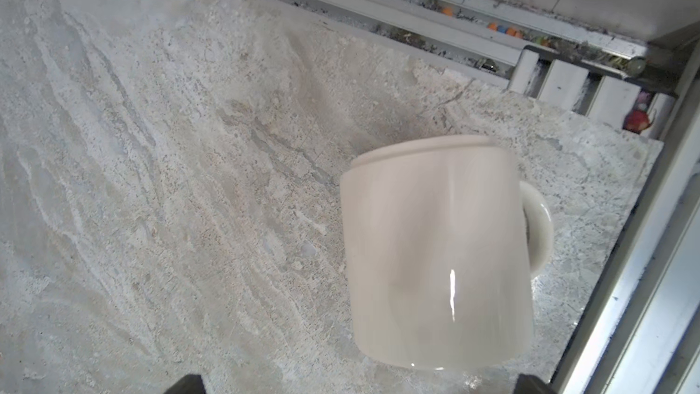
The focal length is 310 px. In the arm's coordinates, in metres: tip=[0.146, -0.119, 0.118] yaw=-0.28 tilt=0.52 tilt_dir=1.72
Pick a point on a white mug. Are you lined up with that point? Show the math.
White mug: pixel (446, 255)
Spot straight below the gripper: (383, 336)
Offset right in the image: about 0.026 m
Offset up in the image: about 0.033 m
Image right, in the arm's axes = (cos(yaw), sin(yaw)) = (cos(-0.28), sin(-0.28)) = (0.961, -0.276)
Image up, in the arm's axes = (-sin(yaw), cos(yaw)) = (0.276, 0.961)
Move = offset right * image right + offset up * image up = 0.026 * (0.961, -0.276) + 0.033 * (0.276, 0.961) = (0.034, 0.025) m
New position = tip + move = (0.146, -0.119) + (0.034, 0.025) = (0.180, -0.094) m
Distance to move = sqrt(0.034^2 + 0.025^2) = 0.042 m
Lined up (within 0.02 m)? 0.042 >= 0.02, so no
